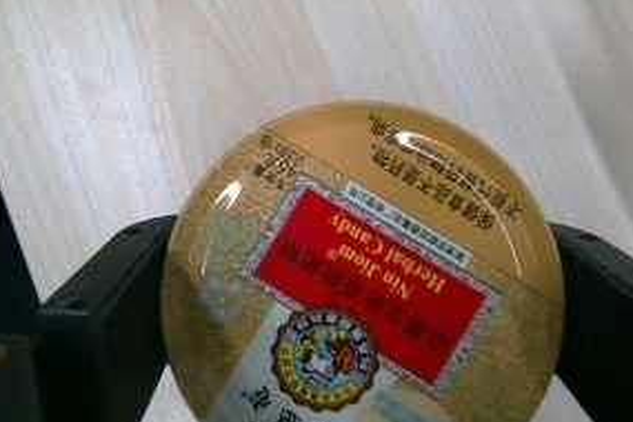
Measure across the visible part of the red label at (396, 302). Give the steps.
Actual span ≈ 3.4 cm
Endpoints: (280, 230), (459, 341)
Apparent span = √((459 − 280)² + (341 − 230)²) = 211 px
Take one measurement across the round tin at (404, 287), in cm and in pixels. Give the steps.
Actual span ≈ 6.6 cm
Endpoints: (163, 287), (560, 287)
Apparent span = 560 − 163 = 397 px
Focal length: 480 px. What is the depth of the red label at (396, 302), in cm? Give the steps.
Depth = focal length × actual span / apparent span = 480 × 3.4 / 211 = 7.7 cm
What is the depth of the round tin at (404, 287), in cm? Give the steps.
Depth = focal length × actual span / apparent span = 480 × 6.6 / 397 = 8.0 cm
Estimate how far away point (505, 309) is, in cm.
7.8
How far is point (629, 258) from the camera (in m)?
0.08
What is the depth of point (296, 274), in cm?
8.0
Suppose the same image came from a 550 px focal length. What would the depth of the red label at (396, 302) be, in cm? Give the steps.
Depth = focal length × actual span / apparent span = 550 × 3.4 / 211 = 8.9 cm
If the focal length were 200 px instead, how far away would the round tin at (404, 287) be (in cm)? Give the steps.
Depth = focal length × actual span / apparent span = 200 × 6.6 / 397 = 3.3 cm
